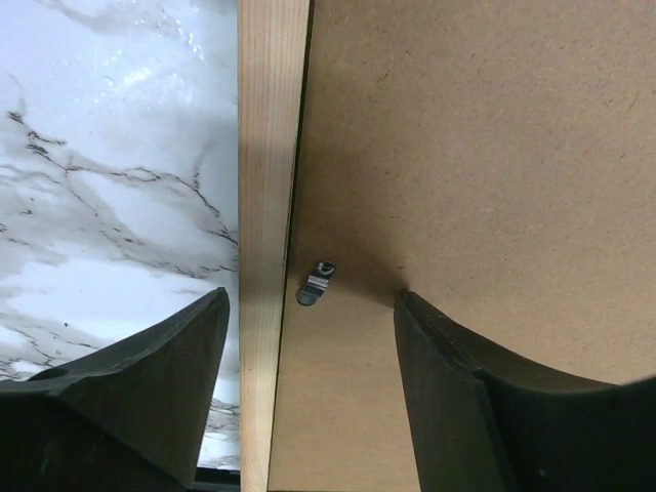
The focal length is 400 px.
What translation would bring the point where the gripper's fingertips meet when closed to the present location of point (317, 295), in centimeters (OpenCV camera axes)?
(0.1, -0.1, 0.6)

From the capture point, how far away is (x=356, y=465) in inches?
9.51

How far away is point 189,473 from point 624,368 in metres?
0.190

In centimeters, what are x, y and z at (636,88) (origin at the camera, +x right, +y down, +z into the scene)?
(8.5, -4.5, 11.1)

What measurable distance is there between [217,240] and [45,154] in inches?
2.34

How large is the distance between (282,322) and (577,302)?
0.119 m

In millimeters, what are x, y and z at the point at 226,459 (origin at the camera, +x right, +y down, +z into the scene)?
(-67, 133, 254)

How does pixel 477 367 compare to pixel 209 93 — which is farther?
pixel 209 93

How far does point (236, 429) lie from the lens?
9.08 inches

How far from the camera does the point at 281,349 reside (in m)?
0.177

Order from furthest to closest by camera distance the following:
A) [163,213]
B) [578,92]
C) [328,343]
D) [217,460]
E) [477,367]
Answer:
[217,460] → [328,343] → [163,213] → [578,92] → [477,367]

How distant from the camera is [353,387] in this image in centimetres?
19.4

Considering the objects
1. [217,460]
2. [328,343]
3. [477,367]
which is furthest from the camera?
[217,460]

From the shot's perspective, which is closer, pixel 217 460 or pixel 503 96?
pixel 503 96

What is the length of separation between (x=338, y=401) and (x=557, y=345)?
0.104 m

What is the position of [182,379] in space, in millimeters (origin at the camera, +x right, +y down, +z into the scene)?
(-38, 33, 102)

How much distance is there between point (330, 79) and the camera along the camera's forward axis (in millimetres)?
110

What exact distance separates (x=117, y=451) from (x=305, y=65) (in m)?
0.096

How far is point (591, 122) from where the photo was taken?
0.385 feet

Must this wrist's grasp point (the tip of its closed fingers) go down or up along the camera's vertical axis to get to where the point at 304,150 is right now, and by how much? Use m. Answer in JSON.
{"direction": "up", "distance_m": 0.049}

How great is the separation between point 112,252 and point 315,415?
0.419ft

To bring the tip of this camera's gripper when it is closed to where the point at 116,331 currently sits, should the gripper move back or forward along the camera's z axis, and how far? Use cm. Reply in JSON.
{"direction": "forward", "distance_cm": 2.7}

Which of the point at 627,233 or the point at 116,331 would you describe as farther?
the point at 116,331

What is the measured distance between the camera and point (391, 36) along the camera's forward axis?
0.103 meters

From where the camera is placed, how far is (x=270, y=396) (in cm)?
18.9

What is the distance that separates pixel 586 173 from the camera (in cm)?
12.7

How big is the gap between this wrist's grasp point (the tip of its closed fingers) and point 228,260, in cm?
3.6
